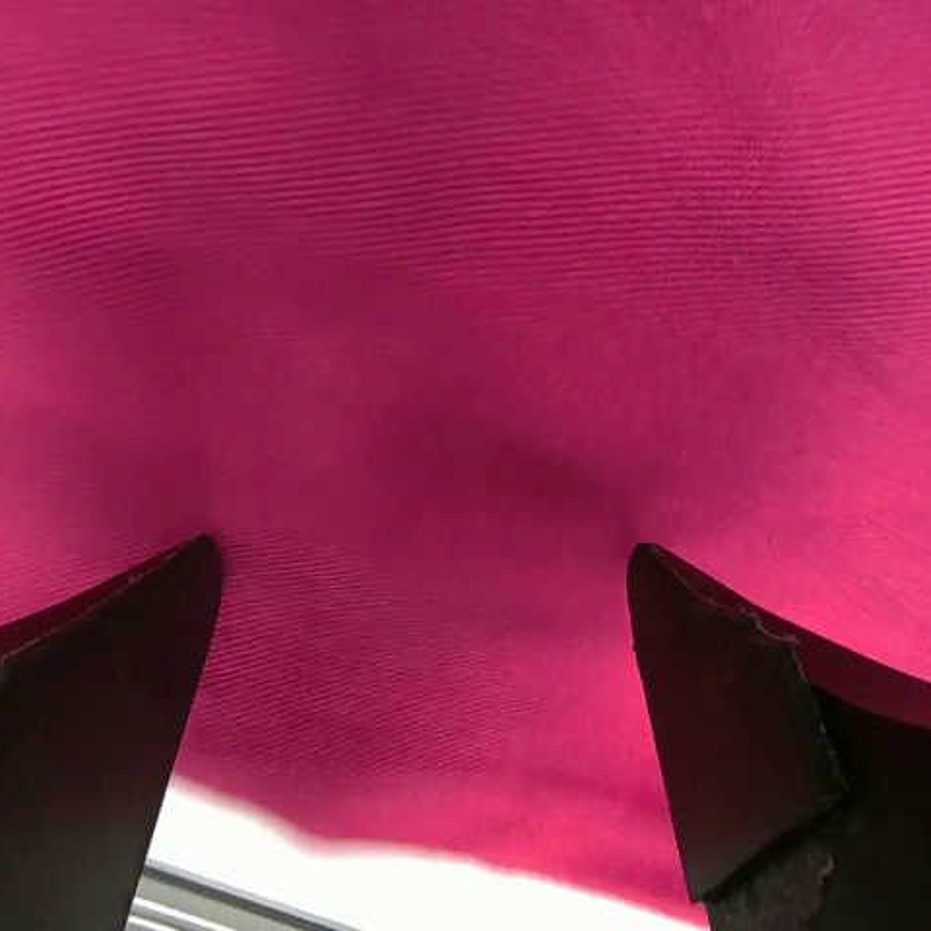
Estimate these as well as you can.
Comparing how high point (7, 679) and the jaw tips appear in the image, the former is lower.
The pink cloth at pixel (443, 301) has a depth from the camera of 5 inches.
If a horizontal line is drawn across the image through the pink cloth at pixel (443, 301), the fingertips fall below it.
